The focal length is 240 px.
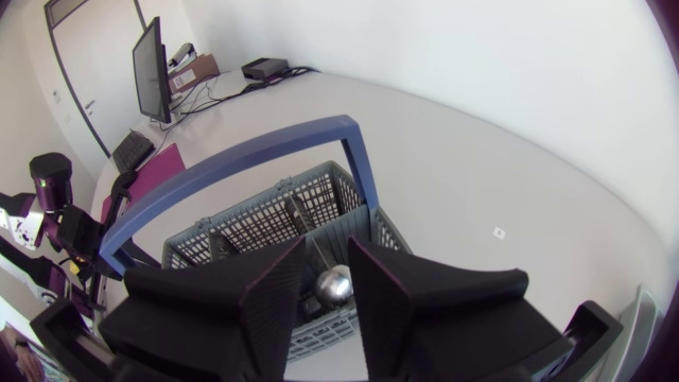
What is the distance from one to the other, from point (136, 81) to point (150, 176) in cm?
79.7

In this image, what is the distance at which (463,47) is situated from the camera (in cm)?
40.2

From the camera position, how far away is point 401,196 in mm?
356

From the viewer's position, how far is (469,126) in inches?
17.69

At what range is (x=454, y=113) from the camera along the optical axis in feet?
1.621

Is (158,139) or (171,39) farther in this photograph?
(171,39)

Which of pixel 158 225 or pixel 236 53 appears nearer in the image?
pixel 158 225

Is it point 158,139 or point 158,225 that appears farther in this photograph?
point 158,139

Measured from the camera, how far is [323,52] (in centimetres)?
76.3

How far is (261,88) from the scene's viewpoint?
2.714 feet

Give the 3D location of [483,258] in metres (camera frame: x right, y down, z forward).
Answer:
(0.198, 0.103, 0.254)

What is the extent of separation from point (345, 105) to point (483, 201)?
408 millimetres

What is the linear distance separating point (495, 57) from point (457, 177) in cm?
27.2

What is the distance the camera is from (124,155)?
70.0cm

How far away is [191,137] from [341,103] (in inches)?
18.83

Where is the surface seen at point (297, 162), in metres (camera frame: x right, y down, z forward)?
(-0.062, -0.031, 0.463)

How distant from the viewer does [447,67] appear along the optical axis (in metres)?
0.466
